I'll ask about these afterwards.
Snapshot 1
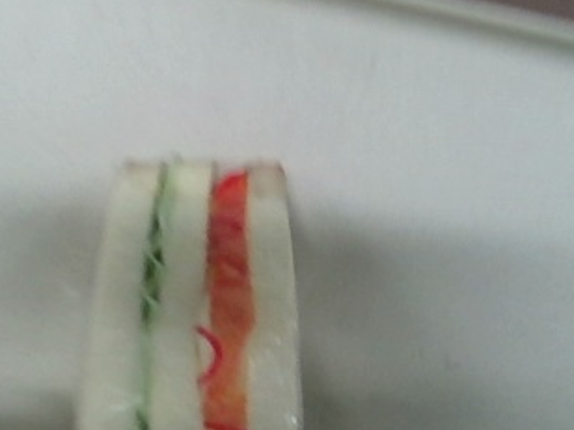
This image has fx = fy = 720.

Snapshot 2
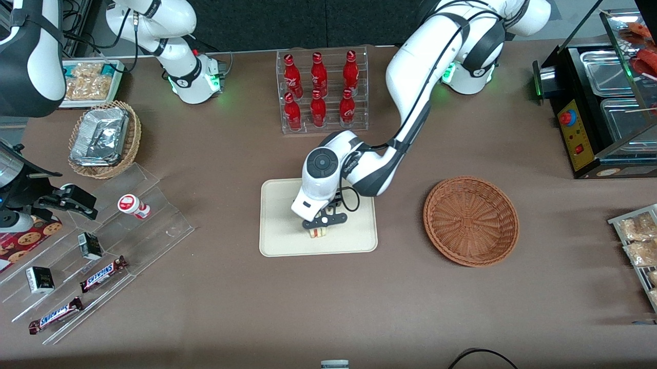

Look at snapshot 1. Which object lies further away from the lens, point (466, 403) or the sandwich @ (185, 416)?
point (466, 403)
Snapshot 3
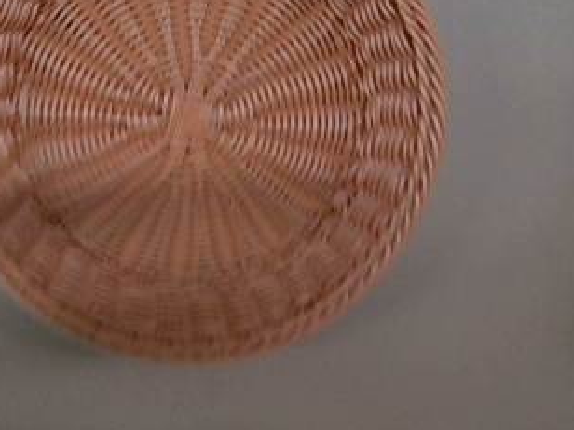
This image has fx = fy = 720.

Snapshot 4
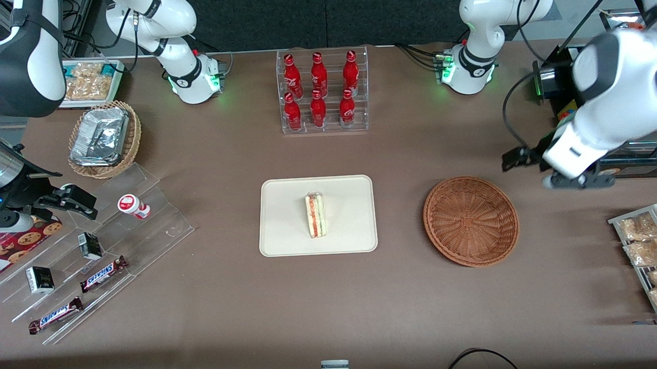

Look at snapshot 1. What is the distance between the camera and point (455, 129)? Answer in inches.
8.8 inches
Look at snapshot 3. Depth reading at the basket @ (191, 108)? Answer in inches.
17.8 inches
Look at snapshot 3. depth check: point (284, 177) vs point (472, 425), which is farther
point (472, 425)
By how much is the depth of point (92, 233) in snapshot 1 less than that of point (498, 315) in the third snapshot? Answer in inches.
13.0 inches
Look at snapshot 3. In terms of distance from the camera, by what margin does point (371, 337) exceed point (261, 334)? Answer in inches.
2.8 inches
